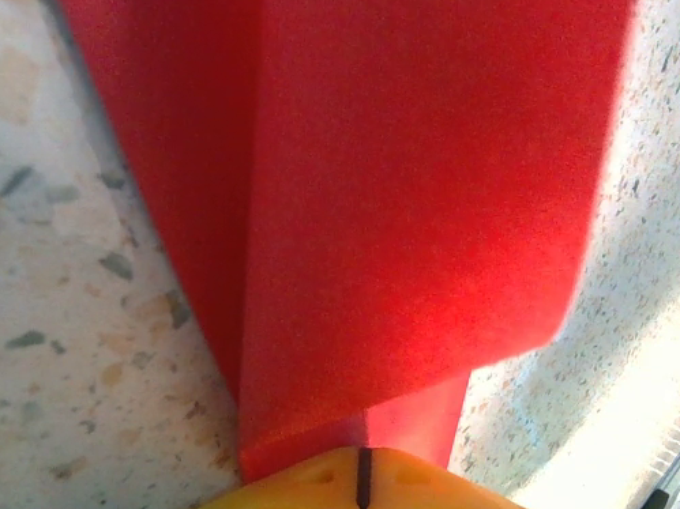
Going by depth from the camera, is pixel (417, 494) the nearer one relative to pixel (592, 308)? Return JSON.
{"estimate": true}
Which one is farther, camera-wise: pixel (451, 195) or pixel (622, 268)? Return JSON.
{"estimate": "pixel (622, 268)"}
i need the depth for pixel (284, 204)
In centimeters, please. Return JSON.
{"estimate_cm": 6.2}
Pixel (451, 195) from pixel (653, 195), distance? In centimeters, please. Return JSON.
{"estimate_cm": 10.9}
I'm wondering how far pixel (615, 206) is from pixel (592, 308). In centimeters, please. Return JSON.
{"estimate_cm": 3.2}
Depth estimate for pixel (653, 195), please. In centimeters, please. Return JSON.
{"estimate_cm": 15.6}
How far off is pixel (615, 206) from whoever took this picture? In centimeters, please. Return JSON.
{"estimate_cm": 13.8}
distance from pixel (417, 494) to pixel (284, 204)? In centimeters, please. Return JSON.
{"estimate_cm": 4.3}
